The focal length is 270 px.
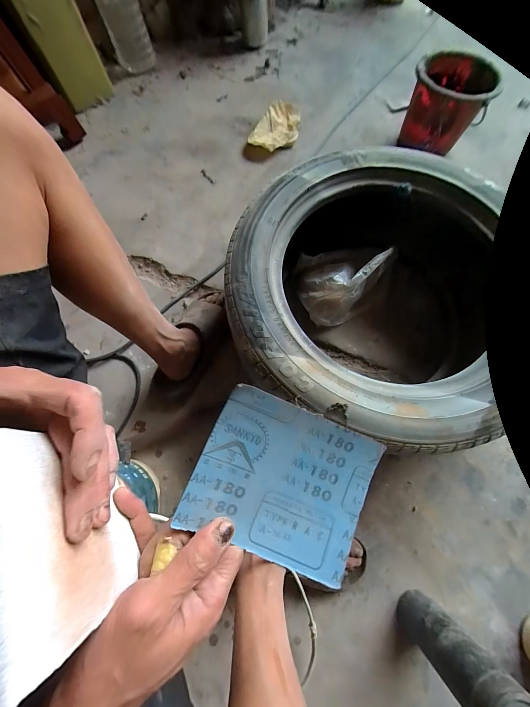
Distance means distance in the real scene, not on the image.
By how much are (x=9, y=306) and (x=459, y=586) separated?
0.79 m

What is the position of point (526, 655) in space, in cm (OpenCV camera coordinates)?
(43.4, 50.2, 44.4)

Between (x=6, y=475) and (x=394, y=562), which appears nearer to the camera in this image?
(x=6, y=475)

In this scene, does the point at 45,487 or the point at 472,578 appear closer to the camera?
the point at 45,487

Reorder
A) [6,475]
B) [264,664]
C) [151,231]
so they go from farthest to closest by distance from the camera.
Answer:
[151,231] → [264,664] → [6,475]

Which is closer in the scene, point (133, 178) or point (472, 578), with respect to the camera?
point (472, 578)

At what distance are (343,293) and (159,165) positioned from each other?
26.72 inches

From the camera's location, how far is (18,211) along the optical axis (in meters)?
0.24

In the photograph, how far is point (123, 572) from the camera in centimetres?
18.2

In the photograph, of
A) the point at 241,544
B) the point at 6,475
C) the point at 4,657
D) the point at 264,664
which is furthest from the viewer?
the point at 264,664

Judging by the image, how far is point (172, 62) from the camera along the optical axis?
1.03m

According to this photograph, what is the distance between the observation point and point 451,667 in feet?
1.15

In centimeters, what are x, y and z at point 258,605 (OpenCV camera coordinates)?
(-0.9, 33.8, 35.8)

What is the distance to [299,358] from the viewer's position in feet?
1.32

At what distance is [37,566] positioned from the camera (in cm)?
13.1

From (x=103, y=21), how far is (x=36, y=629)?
1460 mm

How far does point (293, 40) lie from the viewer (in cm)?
93.9

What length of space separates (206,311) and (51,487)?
1.511ft

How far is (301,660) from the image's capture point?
1.482 feet

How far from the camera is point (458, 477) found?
21.18 inches

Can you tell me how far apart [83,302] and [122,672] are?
37.9 cm

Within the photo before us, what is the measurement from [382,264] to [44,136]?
1.848 feet

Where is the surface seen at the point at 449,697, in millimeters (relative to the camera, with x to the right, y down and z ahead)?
(307, 571, 443)
